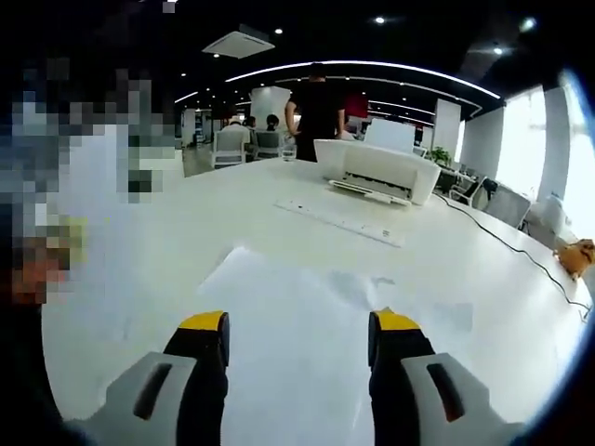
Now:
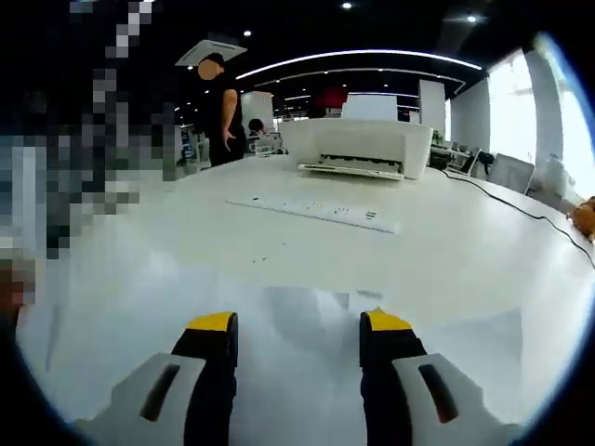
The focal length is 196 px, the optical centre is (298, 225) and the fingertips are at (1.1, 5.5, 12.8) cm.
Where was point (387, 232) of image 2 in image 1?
[394, 247]
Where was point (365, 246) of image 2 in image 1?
[379, 255]
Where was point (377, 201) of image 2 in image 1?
[388, 219]
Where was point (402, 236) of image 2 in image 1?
[406, 251]
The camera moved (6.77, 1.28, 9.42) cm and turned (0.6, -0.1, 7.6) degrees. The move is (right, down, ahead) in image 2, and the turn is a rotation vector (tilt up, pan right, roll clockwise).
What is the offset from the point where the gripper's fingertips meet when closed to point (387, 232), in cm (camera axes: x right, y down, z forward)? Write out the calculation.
In image 1: (394, 247)
Lens distortion: too large to triangulate
Depth by eye: about 21.7 cm
Right of the camera: about 10.6 cm
Down from the camera: about 0.9 cm
Offset = (right, down, depth) - fingertips = (10.6, 0.9, 21.7) - (1.1, 5.5, 12.8) = (9.5, -4.6, 8.9) cm
Between the fingers? no
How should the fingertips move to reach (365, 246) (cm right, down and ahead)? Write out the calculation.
In image 1: (379, 255)
Lens distortion: too large to triangulate
Depth by eye: about 19.6 cm
Right of the camera: about 7.1 cm
Down from the camera: about 2.2 cm
Offset = (right, down, depth) - fingertips = (7.1, 2.2, 19.6) - (1.1, 5.5, 12.8) = (6.0, -3.3, 6.8) cm
Between the fingers? no
